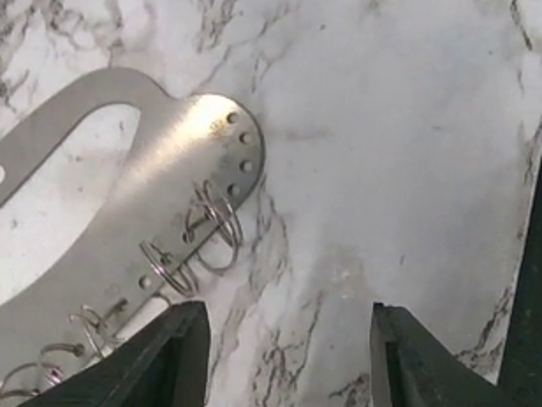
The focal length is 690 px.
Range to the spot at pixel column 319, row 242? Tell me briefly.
Estimated at 8.3 in.
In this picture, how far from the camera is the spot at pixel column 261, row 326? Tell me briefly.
About 8.2 in.
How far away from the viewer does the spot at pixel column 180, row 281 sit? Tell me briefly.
8.6 in.
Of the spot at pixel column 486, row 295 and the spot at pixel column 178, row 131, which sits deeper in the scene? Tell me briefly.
the spot at pixel column 178, row 131
